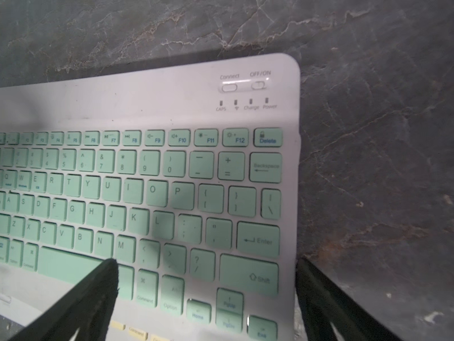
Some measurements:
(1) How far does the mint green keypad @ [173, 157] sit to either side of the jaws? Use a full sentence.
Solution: The sideways correction needed to align the end effector with the mint green keypad @ [173, 157] is 0.020 m to the left.
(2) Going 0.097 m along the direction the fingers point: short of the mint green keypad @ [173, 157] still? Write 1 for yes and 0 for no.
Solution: 0
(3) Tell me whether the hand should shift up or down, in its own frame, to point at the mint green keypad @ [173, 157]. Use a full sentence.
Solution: In gripper coordinates, pointing straight at the mint green keypad @ [173, 157] requires the gripper to move up.
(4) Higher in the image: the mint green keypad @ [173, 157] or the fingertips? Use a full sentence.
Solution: The mint green keypad @ [173, 157] is higher in the image.
